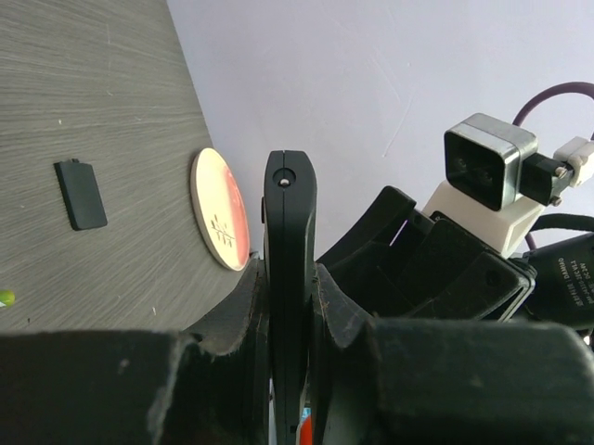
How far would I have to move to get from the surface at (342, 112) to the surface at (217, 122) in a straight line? Approx. 23.8 cm
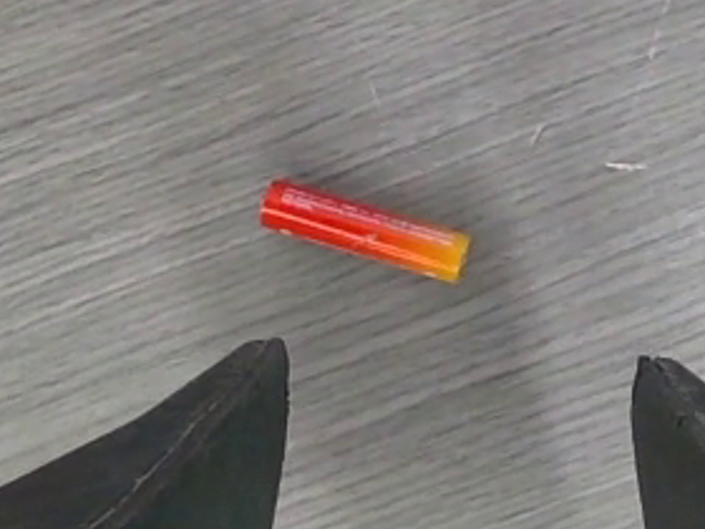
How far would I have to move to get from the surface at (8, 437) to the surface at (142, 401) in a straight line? Approx. 3.1 cm
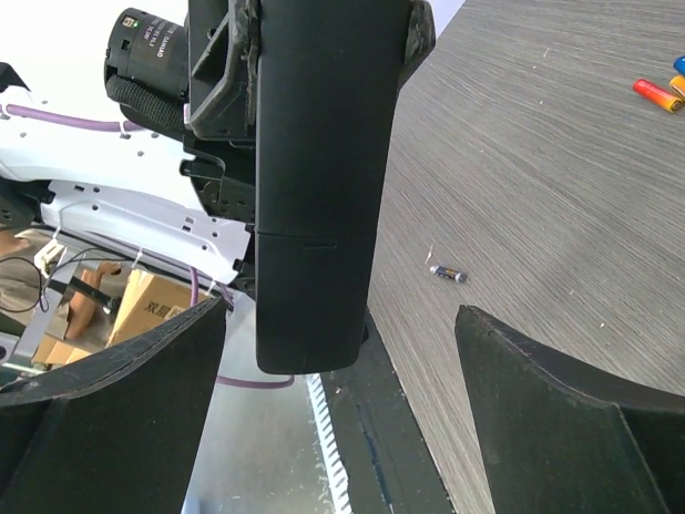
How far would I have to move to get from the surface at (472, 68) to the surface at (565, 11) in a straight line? Approx. 11.8 cm
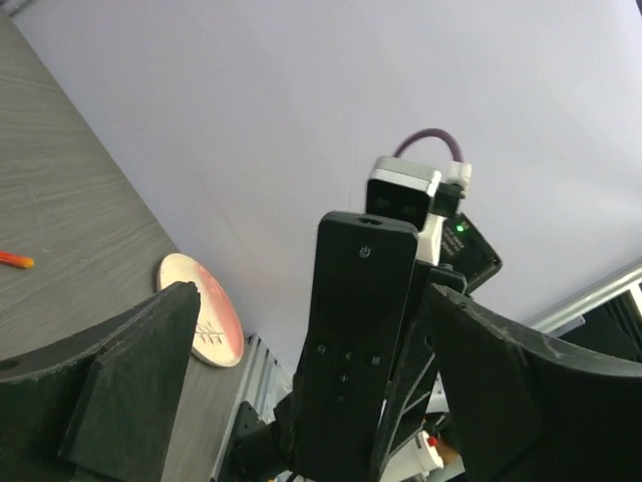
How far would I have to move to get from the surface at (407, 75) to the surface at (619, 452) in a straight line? Approx. 72.9 cm
